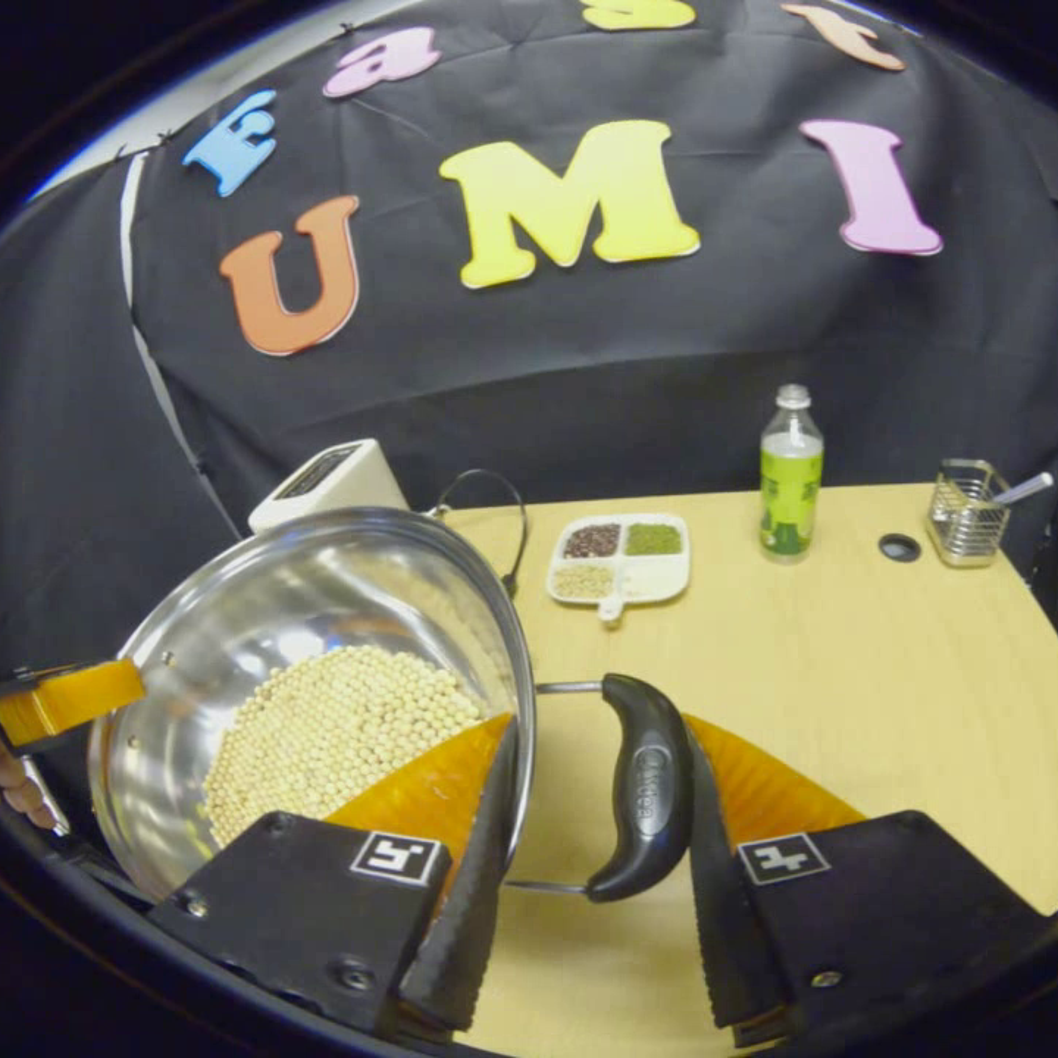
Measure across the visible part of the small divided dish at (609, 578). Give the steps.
Actual size ≈ 16.0 cm
Edge pixels: (550, 568), (688, 568)
Size in pixels = 688 − 550 = 138 px
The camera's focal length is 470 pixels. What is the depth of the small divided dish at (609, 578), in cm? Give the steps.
Depth = focal length × actual size ÷ size in pixels = 470 × 16.0 ÷ 138 = 54.5 cm
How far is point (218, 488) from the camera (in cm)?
83.2
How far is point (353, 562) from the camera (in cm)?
22.5
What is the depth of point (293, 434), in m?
0.76
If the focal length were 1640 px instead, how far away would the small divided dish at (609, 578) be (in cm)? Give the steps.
Depth = focal length × actual size ÷ size in pixels = 1640 × 16.0 ÷ 138 = 190.1 cm
